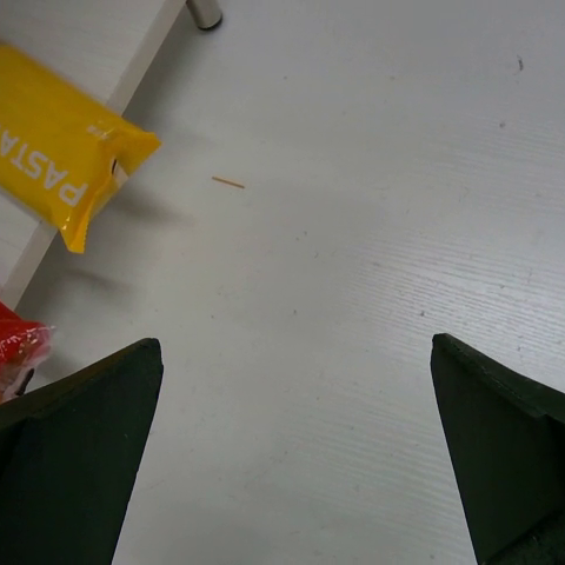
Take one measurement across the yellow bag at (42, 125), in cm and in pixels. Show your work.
Real span ≈ 7.6 cm
Edge pixels: (0, 184), (71, 86)
Apparent span = √((71 − 0)² + (184 − 86)²) = 121 px
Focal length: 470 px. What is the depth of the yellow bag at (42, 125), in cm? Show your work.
Depth = focal length × real span / apparent span = 470 × 7.6 / 121 = 29.5 cm
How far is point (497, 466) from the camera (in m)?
0.10
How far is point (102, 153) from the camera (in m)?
0.27
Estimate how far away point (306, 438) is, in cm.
30.5
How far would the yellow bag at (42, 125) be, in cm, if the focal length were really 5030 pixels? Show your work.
Depth = focal length × real span / apparent span = 5030 × 7.6 / 121 = 315.9 cm
